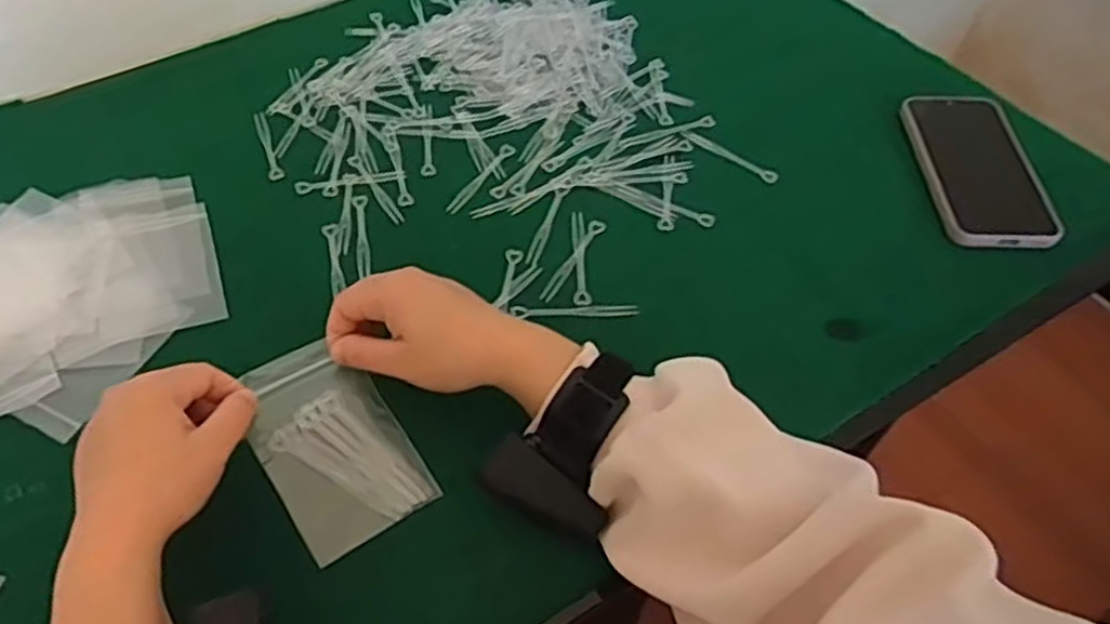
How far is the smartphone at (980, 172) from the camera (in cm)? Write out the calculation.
Edge pixels: (938, 96), (1015, 248)
Real size across the view ≈ 13.3 cm
Apparent size = √((1015 − 938)² + (248 − 96)²) = 170 px
Focal length ≈ 790 px
Depth = focal length × real size / apparent size = 790 × 13.3 / 170 = 61.8 cm
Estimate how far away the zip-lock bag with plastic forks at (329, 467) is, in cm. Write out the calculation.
Edge pixels: (274, 359), (381, 533)
Real size across the view ≈ 12.0 cm
Apparent size = √((381 − 274)² + (533 − 359)²) = 204 px
Depth = focal length × real size / apparent size = 790 × 12.0 / 204 = 46.5 cm
